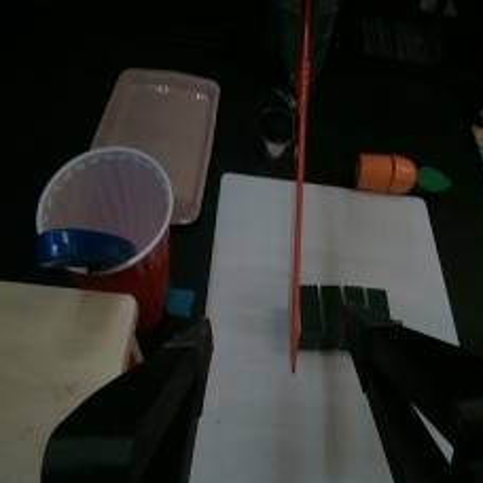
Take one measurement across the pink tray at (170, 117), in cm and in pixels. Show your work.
Real size ≈ 15.7 cm
Opposite edges: (96, 132), (208, 153)
Apparent size = √((208 - 96)² + (153 - 132)²) = 114 px
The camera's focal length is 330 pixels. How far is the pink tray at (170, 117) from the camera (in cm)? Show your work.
Distance from the camera = focal length × real size / apparent size = 330 × 15.7 / 114 = 45.4 cm
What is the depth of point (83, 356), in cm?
21.1
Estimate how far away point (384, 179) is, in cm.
45.1
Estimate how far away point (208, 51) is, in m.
0.59
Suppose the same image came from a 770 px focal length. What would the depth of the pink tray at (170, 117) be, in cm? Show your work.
Distance from the camera = focal length × real size / apparent size = 770 × 15.7 / 114 = 106.0 cm
